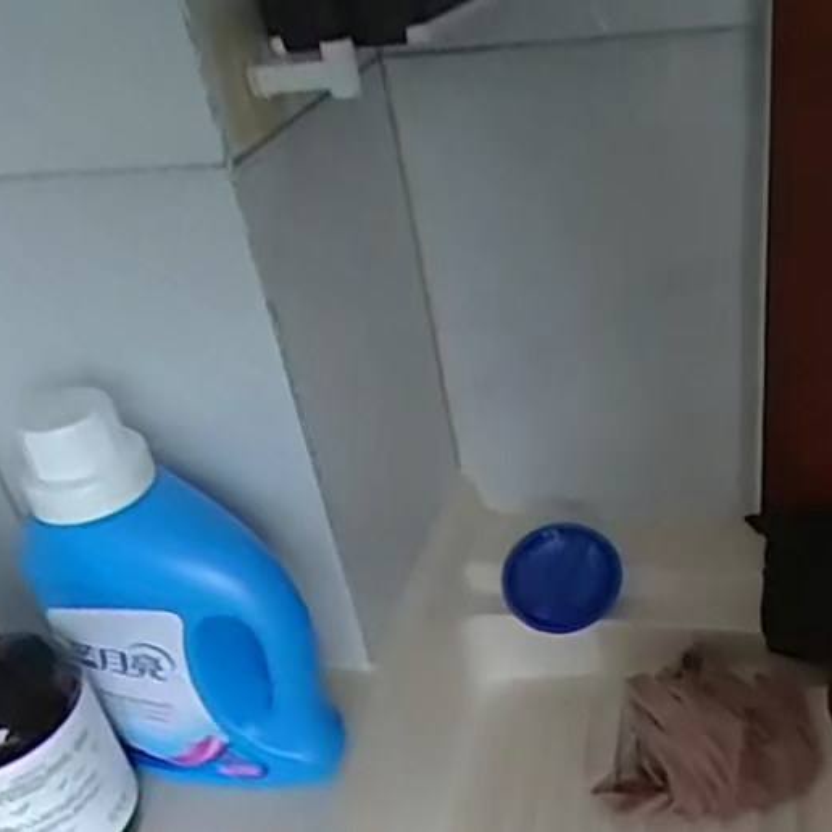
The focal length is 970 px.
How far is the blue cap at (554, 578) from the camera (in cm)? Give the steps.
Edges: (501, 578), (623, 578)
Real span ≈ 8.8 cm
Span in pixels = 623 − 501 = 122 px
Depth = focal length × real span ÷ span in pixels = 970 × 8.8 ÷ 122 = 70.0 cm
